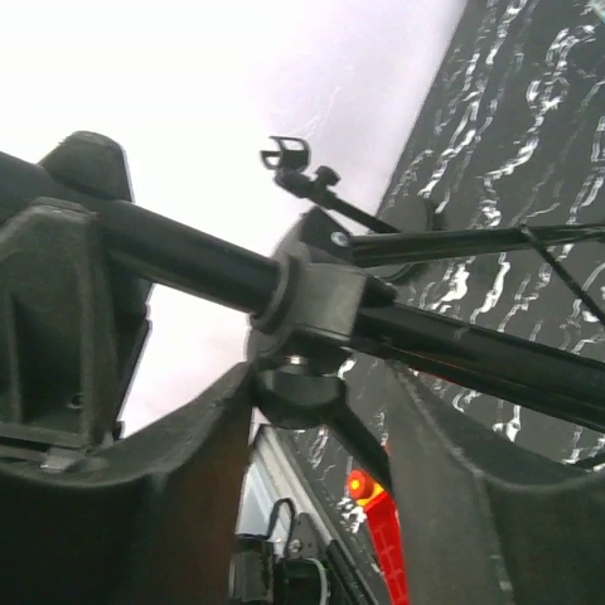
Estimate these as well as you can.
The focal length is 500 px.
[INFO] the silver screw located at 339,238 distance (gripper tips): 0.046 metres
